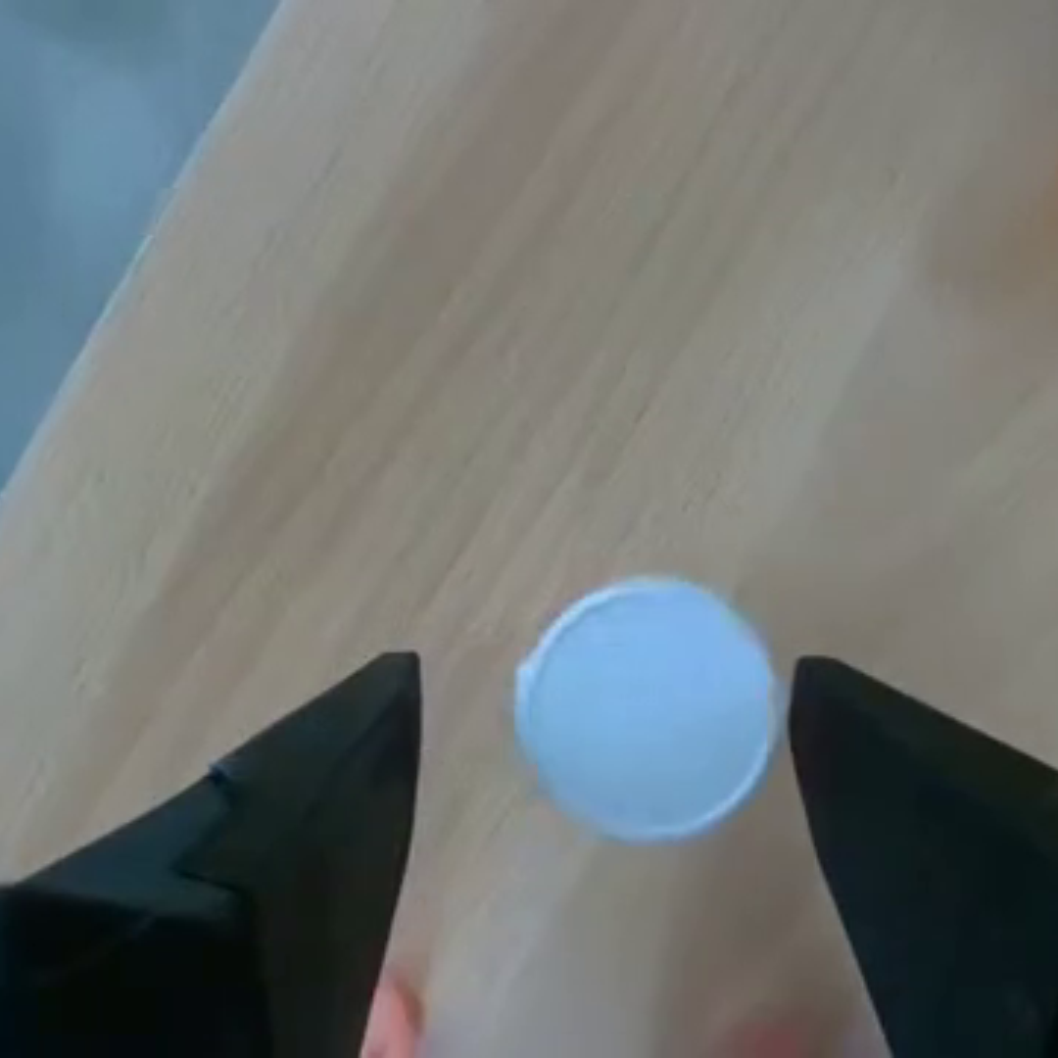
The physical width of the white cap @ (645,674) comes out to 2.7 cm.
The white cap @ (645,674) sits 9.7 cm from the camera.
